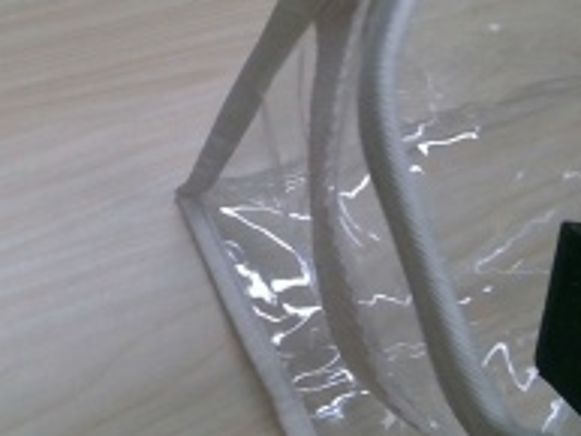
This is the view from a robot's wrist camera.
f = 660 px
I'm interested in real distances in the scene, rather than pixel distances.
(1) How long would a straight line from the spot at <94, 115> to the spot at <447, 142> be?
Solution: It comes to 0.171 meters.
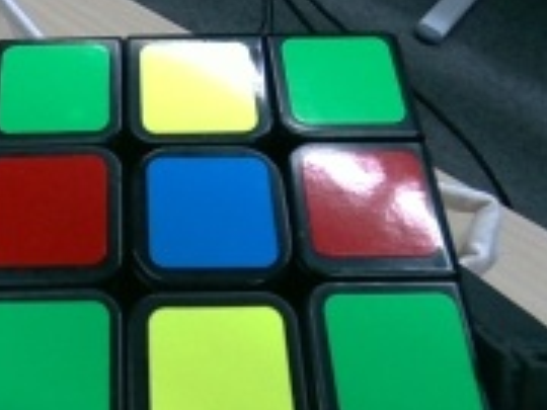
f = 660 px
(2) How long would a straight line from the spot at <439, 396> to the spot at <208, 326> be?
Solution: It comes to 0.022 meters.
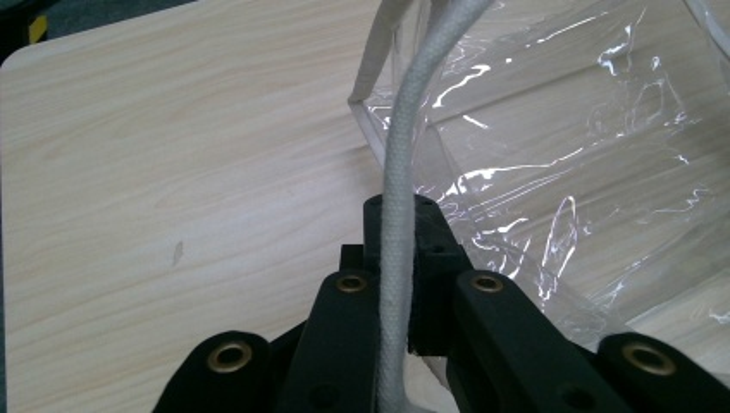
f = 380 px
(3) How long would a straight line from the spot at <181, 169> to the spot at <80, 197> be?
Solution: It comes to 0.073 meters.
